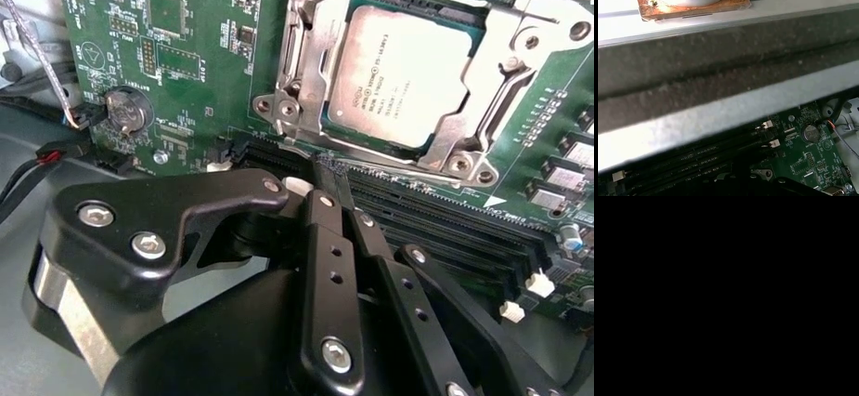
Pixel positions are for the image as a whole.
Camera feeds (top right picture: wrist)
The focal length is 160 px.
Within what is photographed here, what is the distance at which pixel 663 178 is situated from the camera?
151 mm

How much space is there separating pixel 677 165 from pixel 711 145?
0.04 metres

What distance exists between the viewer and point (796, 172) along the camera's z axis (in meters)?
0.18

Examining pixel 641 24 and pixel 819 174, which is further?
pixel 641 24

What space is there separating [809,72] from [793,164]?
176 millimetres

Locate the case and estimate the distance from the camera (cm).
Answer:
(720, 93), 2.9 cm

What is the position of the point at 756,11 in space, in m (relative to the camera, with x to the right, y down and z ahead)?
(0.044, -0.140, 0.252)

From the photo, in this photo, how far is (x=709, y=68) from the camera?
0.093ft

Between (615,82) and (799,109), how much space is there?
0.680 ft

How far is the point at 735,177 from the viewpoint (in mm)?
109

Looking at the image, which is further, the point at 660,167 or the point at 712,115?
the point at 660,167

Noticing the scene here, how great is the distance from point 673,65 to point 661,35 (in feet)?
0.72

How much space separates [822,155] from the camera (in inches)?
7.52

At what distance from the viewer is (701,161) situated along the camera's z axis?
0.16 metres

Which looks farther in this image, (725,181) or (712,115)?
(725,181)

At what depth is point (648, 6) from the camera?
211 millimetres

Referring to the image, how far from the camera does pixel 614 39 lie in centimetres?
20.0

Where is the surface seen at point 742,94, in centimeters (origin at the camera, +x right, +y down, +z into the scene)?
(0.3, -0.1, 2.9)
